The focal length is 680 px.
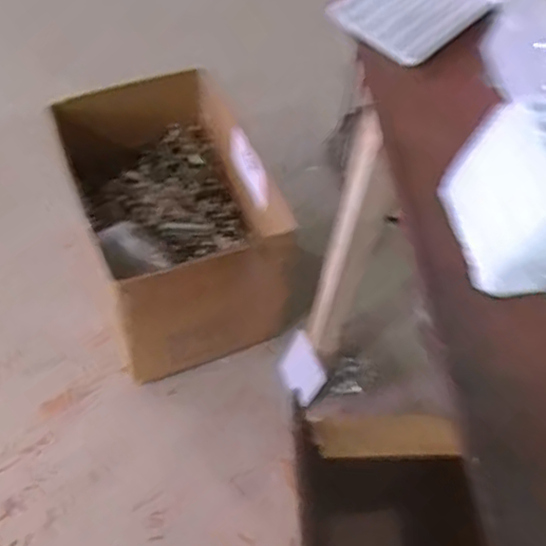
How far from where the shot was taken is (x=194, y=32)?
2001 mm

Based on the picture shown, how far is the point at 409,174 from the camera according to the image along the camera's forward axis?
0.536m

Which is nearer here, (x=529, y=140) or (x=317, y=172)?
(x=529, y=140)

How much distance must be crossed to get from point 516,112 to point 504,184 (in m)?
0.045

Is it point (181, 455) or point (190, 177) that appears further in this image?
point (190, 177)

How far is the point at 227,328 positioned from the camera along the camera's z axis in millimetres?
1132

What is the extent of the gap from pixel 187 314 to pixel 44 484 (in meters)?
0.351

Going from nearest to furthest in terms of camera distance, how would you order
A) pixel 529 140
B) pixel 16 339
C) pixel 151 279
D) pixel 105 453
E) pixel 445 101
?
pixel 529 140 → pixel 445 101 → pixel 151 279 → pixel 105 453 → pixel 16 339

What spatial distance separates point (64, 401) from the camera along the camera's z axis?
114.5 cm

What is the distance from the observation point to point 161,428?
1128mm

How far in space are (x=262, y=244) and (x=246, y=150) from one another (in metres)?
0.237

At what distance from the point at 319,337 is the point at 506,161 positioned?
0.656 meters

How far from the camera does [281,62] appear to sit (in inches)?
89.35

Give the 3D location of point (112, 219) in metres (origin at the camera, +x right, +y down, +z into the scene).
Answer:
(-0.271, -0.091, 1.148)

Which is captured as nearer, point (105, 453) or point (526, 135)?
point (526, 135)

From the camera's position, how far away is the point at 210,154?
1.291 metres

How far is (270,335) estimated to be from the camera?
48.08 inches

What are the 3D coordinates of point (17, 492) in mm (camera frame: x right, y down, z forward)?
(-394, 338, 1058)

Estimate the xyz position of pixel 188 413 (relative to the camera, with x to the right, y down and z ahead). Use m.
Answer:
(-0.140, 0.233, 1.140)

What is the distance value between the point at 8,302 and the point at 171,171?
389mm

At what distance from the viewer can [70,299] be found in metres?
1.282

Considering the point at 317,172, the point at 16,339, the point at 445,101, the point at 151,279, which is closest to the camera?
the point at 445,101

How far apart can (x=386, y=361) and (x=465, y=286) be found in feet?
2.485
